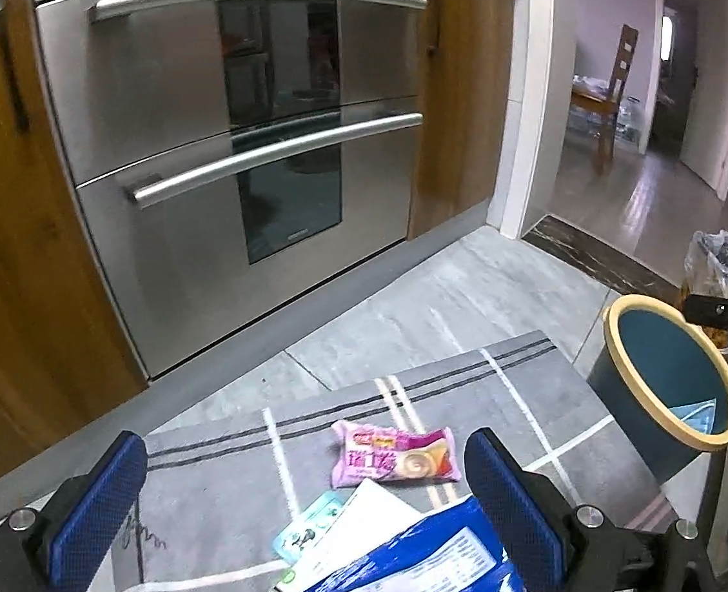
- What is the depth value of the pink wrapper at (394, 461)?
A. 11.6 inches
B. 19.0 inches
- A
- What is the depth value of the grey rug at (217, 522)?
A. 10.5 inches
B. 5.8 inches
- A
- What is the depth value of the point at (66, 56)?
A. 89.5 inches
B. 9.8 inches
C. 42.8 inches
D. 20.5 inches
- B
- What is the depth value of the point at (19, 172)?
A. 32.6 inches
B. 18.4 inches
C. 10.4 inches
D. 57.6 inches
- C
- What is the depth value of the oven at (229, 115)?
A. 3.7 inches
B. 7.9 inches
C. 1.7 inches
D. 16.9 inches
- D
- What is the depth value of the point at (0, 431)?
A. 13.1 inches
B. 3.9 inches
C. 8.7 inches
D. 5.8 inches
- A
